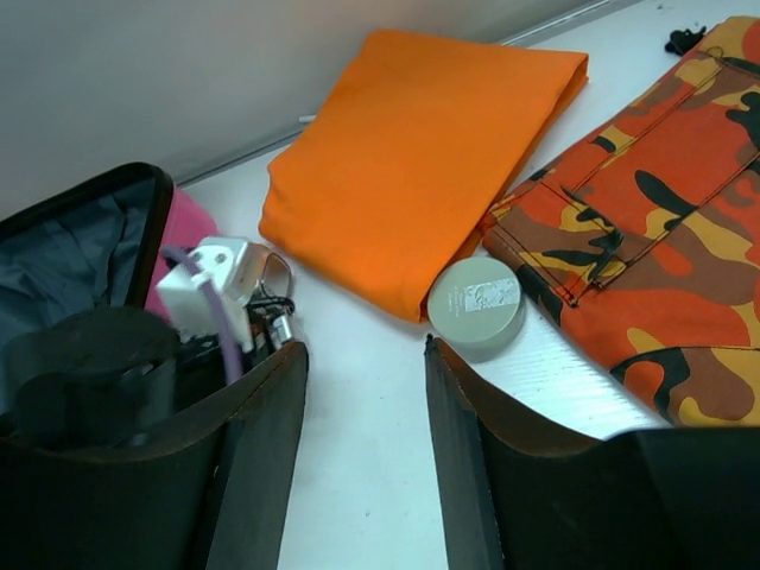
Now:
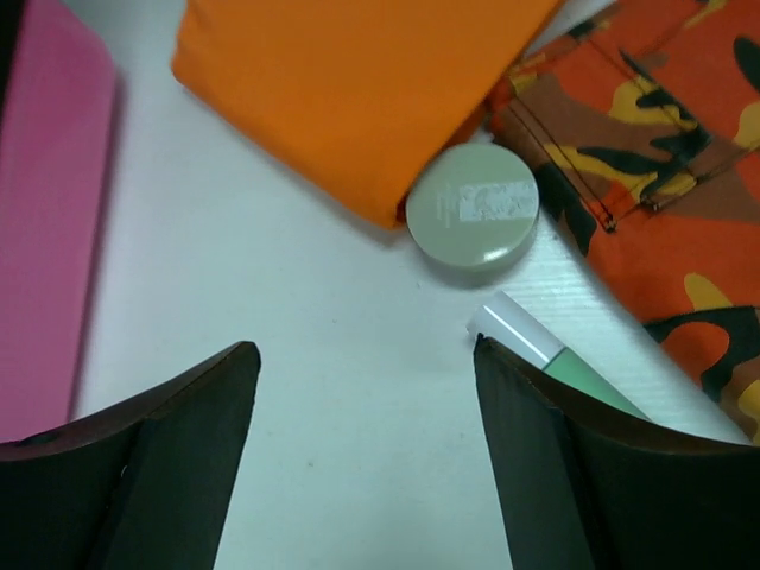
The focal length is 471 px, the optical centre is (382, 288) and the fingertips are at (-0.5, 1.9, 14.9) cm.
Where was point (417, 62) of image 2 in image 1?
[428, 208]
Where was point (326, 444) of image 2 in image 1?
[380, 496]
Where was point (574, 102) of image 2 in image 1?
[535, 223]
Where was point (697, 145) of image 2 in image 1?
[616, 241]
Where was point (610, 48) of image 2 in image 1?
[555, 186]
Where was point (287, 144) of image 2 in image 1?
[342, 272]
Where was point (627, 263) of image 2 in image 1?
[588, 326]
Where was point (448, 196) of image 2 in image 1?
[456, 295]
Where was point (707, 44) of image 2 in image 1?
[617, 177]
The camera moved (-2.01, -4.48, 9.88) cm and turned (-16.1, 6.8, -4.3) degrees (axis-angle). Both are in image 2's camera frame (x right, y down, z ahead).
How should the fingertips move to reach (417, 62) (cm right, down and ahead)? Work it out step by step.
Same point in image 1: (428, 208)
Lens distortion: small
Corrected for the turn = (428, 208) rotated by (16.1, -6.8, 4.3) degrees = (385, 64)
Shift in x = 385 − 417 = -32 px
Pixels from centre = 385 − 382 = 3 px
Depth = (focal length × move right − pixels from centre × move ahead) ÷ shift = (471 × (-2.01) − 3 × 9.88) ÷ (-32) = (-946.71 − 29.64) ÷ (-32) = -976.35 ÷ (-32) = 30.5 cm
Right of the camera ≈ 2.3 cm
Down from the camera ≈ -14.8 cm
From the fingertips = (right, down, depth) − fingertips = (2.3, -14.8, 30.5) − (-0.5, 1.9, 14.9) = (2.8, -16.7, 15.6) cm
Between the fingers? no
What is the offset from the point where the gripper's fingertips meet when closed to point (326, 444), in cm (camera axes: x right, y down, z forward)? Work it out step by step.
Same point in image 1: (380, 496)
Lens distortion: small
Corrected for the turn = (380, 496) rotated by (16.1, -6.8, 4.3) degrees = (316, 350)
Shift in y = 350 − 444 = -94 px
Pixels from centre = 350 − 288 = 62 px
Depth = (focal length × move down − pixels from centre × move ahead) ÷ shift = (471 × (-4.48) − 62 × 9.88) ÷ (-94) = (-2110.08 − 612.56) ÷ (-94) = -2722.64 ÷ (-94) = 29.0 cm
Right of the camera = (x − centre x) × depth ÷ focal length = (326 − 382) × 29.0 ÷ 471 = -3.4 cm
Down from the camera = (y − centre y) × depth ÷ focal length = (444 − 288) × 29.0 ÷ 471 = 9.6 cm
From the fingertips = (right, down, depth) − fingertips = (-3.4, 9.6, 29.0) − (-0.5, 1.9, 14.9) = (-2.9, 7.7, 14.1) cm
Between the fingers? no
